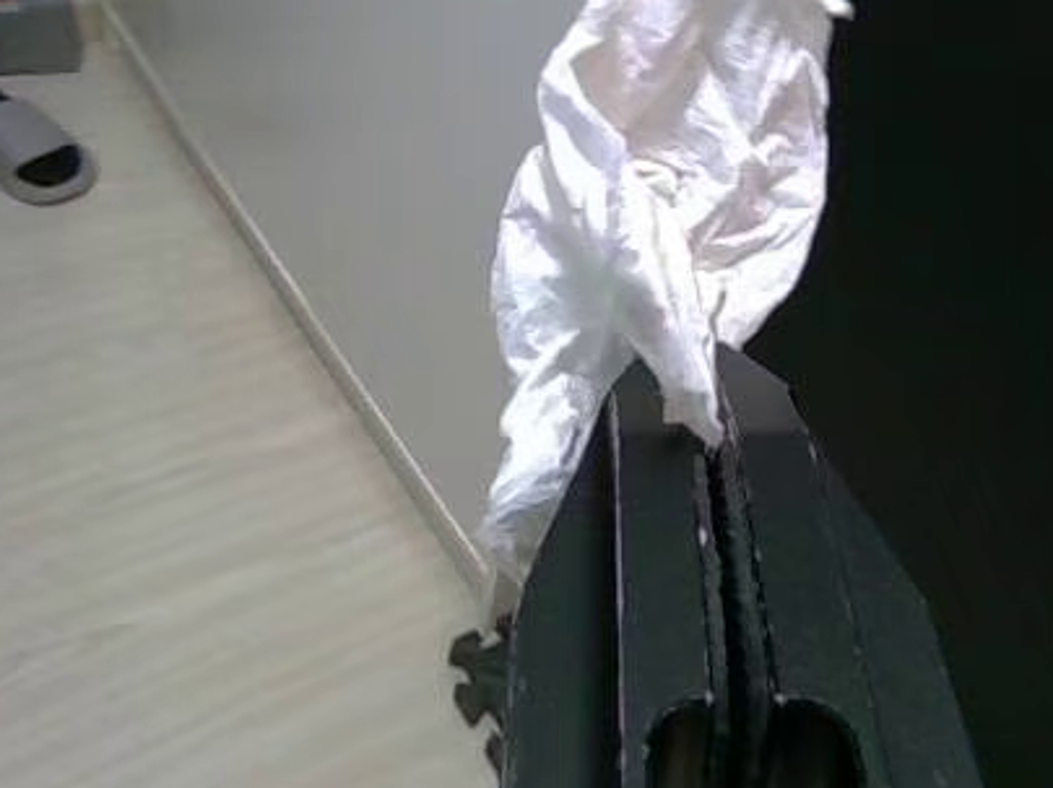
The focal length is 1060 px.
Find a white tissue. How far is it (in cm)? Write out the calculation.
Position in the image: (731, 14)
Edge pixels: (506, 212), (789, 291)
Apparent span = √((789 − 506)² + (291 − 212)²) = 294 px
Physical span ≈ 3.3 cm
Depth = focal length × physical span ÷ apparent span = 1060 × 3.3 ÷ 294 = 11.9 cm
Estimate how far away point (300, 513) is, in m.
1.061
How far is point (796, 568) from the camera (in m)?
0.073
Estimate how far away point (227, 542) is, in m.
1.019
